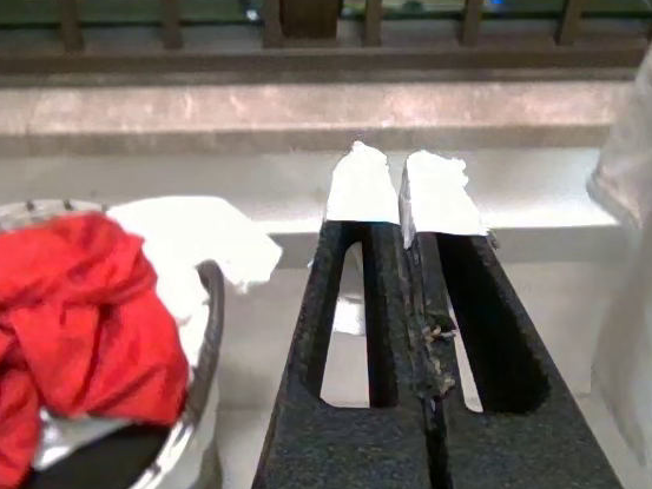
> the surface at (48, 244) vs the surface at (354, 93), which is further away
The surface at (354, 93), by depth.
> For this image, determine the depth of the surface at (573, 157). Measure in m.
Maybe 1.006 m.
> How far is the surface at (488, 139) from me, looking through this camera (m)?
About 0.947 m from the camera.
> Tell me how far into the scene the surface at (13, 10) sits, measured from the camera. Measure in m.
The surface at (13, 10) sits about 0.948 m away.
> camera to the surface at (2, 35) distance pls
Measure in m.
About 0.963 m from the camera.
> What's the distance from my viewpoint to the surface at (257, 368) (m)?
Looks like 1.018 m.
